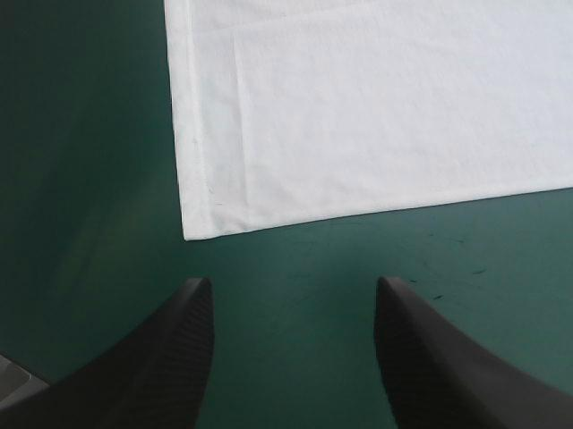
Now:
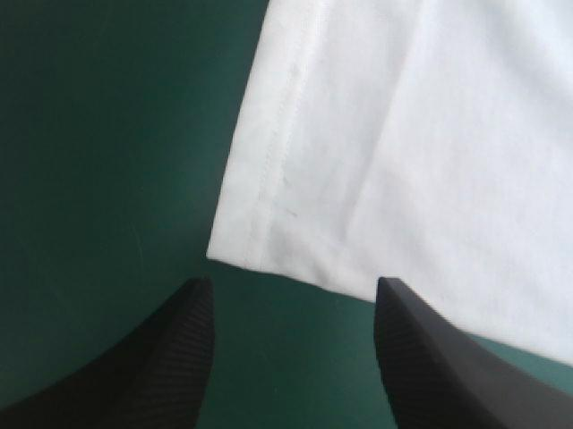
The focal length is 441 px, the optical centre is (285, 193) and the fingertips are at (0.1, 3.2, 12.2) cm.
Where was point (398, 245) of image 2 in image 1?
[272, 195]
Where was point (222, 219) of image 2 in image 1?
[186, 220]
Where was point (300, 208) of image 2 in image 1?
[222, 200]
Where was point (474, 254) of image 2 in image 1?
[308, 182]
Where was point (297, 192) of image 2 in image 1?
[218, 193]
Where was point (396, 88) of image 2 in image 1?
[241, 128]
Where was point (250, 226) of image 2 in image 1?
[201, 218]
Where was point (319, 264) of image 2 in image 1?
[240, 221]
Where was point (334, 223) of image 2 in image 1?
[240, 199]
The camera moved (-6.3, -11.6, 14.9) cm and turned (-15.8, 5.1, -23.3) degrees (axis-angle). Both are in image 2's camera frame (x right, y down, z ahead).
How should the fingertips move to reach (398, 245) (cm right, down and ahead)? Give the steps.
In image 1: (272, 195)
Lens distortion: small
With the camera's turn undone = (272, 195) rotated by (15.8, -5.1, 23.3) degrees = (258, 60)
Disparity in y = 60 - 245 = -185 px
Pixels from centre = 60 - 193 = -133 px
Depth = (focal length × move down - pixels from centre × move ahead) / disparity = (441 × (-11.6) - (-133) × 14.9) / (-185) = (-5115.6 - (-1981.7)) / (-185) = -3133.9 / (-185) = 16.9 cm
Right of the camera = (x - centre x) × depth / focal length = (398 - 285) × 16.9 / 441 = 4.3 cm
Down from the camera = (y - centre y) × depth / focal length = (245 - 193) × 16.9 / 441 = 2.0 cm
Offset = (right, down, depth) - fingertips = (4.3, 2.0, 16.9) - (0.1, 3.2, 12.2) = (4.2, -1.2, 4.7) cm
If I closed now, would that point be between the fingertips? no
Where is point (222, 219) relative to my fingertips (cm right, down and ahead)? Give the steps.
In image 1: (186, 220)
Lens distortion: small
With the camera's turn undone = (186, 220) rotated by (15.8, -5.1, 23.3) degrees = (163, 47)
Disparity in y = 47 - 219 = -172 px
Pixels from centre = 47 - 193 = -146 px
Depth = (focal length × move down - pixels from centre × move ahead) / disparity = (441 × (-11.6) - (-146) × 14.9) / (-172) = (-5115.6 - (-2175.4)) / (-172) = -2940.2 / (-172) = 17.1 cm
Right of the camera = (x - centre x) × depth / focal length = (222 - 285) × 17.1 / 441 = -2.4 cm
Down from the camera = (y - centre y) × depth / focal length = (219 - 193) × 17.1 / 441 = 1.0 cm
Offset = (right, down, depth) - fingertips = (-2.4, 1.0, 17.1) - (0.1, 3.2, 12.2) = (-2.5, -2.2, 4.9) cm
If I closed now, would that point be between the fingertips? no
